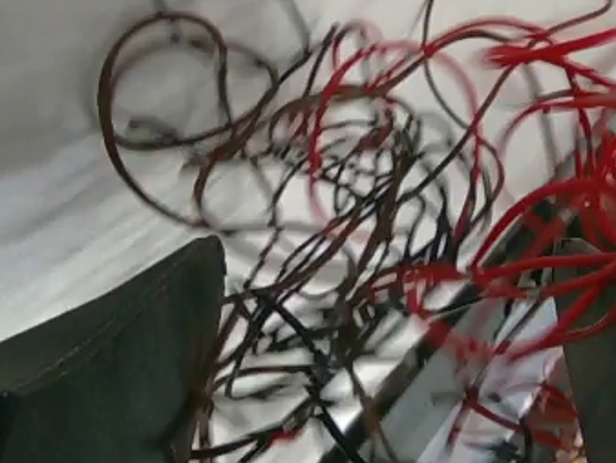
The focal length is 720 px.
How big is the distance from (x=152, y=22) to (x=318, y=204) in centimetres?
10.7

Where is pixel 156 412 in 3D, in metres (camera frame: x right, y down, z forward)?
(-0.023, 0.027, 0.115)

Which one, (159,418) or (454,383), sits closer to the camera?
(159,418)

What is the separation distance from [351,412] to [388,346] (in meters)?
0.039

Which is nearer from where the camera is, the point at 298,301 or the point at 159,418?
the point at 159,418

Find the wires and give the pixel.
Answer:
[408,213]

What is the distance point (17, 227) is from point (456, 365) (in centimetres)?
41.6

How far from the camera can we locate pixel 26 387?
7.8cm

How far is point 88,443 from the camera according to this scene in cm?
9.2

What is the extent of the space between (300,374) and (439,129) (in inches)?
4.59

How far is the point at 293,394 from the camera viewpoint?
0.307 metres

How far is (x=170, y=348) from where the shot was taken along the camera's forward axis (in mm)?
121

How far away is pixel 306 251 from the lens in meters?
0.251

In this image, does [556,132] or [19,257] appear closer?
[19,257]

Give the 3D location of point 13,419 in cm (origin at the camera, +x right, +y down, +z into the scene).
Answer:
(-2.8, 1.8, 7.5)

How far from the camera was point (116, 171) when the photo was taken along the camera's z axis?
159mm

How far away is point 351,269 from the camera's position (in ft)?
0.957

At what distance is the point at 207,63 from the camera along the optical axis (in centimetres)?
16.5
